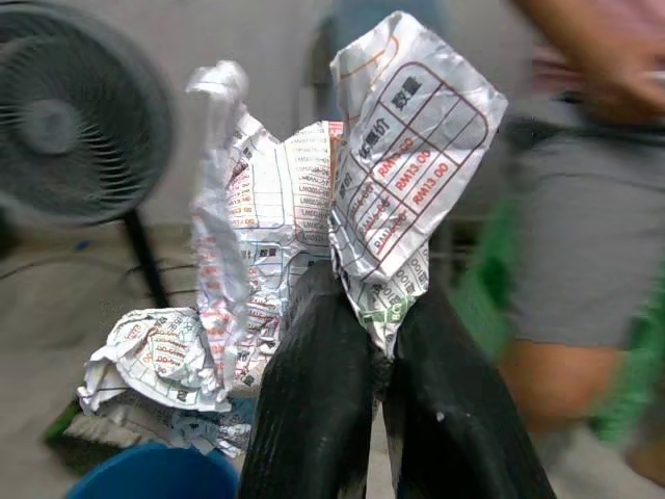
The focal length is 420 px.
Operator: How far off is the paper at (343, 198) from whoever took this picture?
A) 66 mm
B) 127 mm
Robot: A
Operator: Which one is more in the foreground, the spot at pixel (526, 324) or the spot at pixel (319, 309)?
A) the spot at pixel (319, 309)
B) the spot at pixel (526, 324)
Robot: A
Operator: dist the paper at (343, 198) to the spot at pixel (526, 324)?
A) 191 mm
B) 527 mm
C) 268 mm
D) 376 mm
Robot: B
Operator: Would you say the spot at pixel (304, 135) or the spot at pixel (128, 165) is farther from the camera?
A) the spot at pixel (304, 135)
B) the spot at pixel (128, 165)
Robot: B
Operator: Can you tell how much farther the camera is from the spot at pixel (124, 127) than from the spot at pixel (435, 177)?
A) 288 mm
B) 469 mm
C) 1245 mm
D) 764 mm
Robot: B
